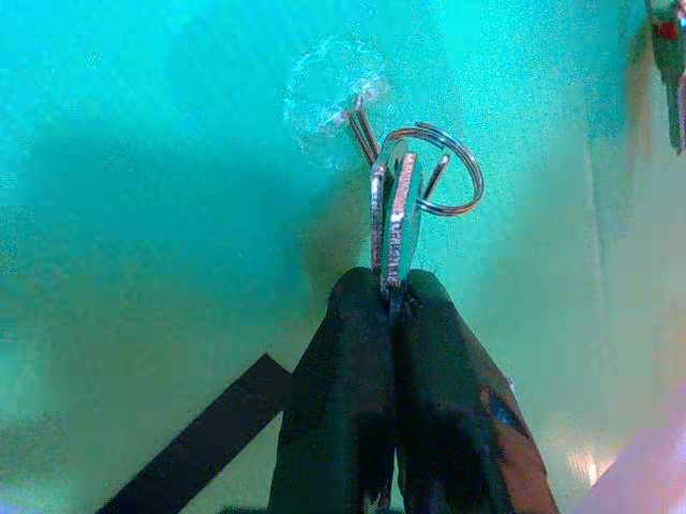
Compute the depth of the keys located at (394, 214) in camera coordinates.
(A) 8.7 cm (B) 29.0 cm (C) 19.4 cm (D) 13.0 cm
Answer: A
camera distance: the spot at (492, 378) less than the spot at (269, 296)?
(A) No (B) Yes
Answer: B
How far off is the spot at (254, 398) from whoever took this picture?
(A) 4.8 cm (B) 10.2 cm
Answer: B
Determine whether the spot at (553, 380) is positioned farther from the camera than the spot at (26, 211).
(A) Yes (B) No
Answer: A
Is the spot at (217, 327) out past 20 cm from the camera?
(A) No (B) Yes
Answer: A
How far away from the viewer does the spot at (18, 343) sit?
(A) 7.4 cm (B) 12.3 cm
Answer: A
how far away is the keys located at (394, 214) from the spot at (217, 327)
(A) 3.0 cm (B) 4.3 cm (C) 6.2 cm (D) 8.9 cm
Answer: B
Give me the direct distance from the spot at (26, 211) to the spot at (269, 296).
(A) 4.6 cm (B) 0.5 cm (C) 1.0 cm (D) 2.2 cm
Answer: A
